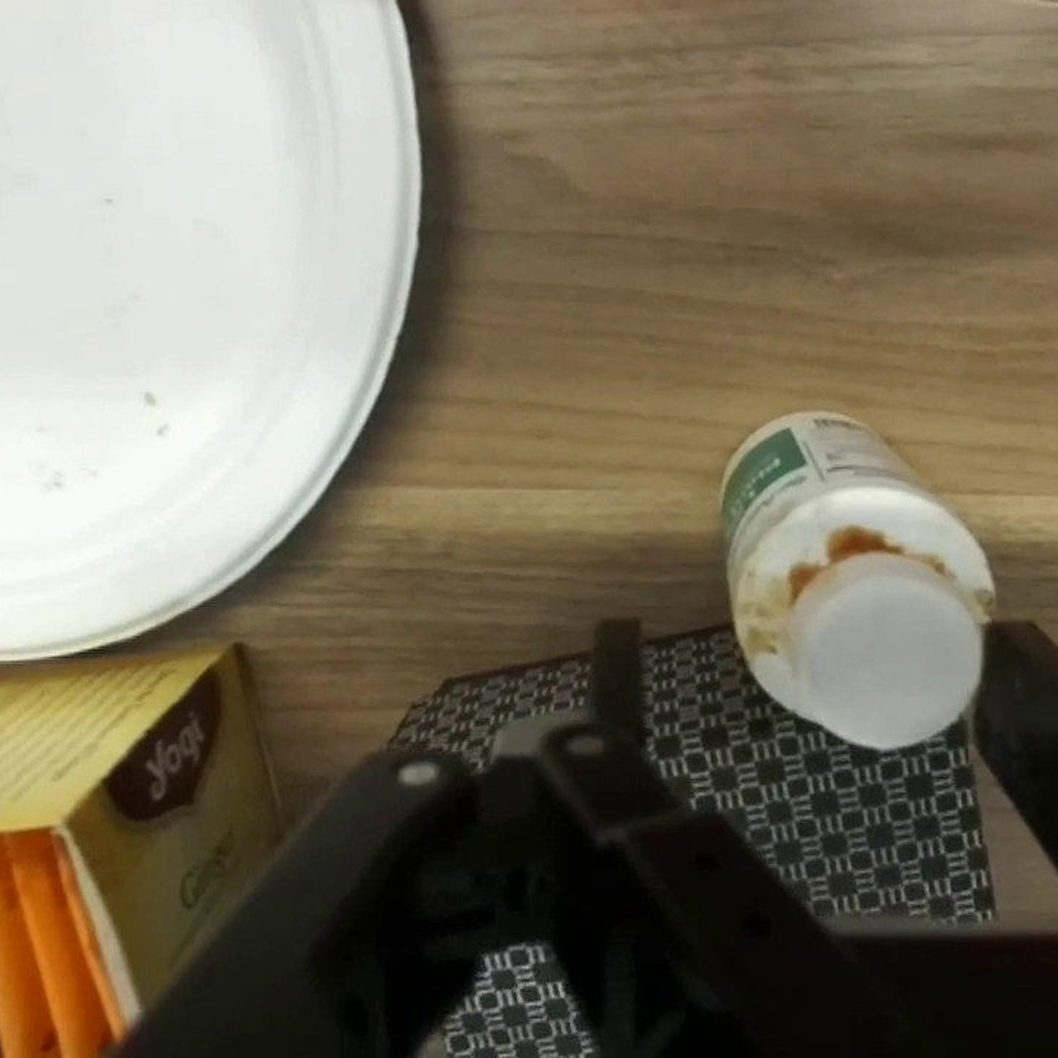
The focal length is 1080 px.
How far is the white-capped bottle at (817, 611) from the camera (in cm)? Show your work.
True size ≈ 4.0 cm
Edges: (752, 674), (937, 497)
Size in pixels = √((937 - 752)² + (674 - 497)²) = 256 px
Distance from the camera = focal length · true size / size in pixels = 1080 · 4.0 / 256 = 16.9 cm
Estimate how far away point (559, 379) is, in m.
0.242
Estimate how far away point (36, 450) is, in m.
0.250
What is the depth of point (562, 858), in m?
0.116
